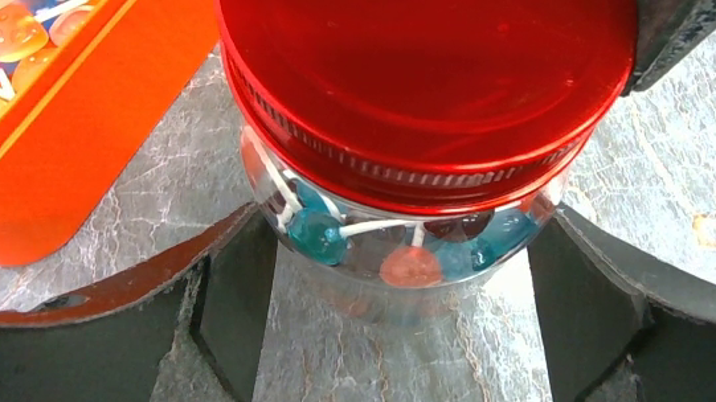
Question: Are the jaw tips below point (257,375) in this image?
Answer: no

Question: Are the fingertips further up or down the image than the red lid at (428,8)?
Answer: down

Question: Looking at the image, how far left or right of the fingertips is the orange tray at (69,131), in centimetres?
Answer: 10.9 centimetres to the left

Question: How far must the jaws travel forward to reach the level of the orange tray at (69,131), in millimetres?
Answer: 27 millimetres

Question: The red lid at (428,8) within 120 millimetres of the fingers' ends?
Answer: yes

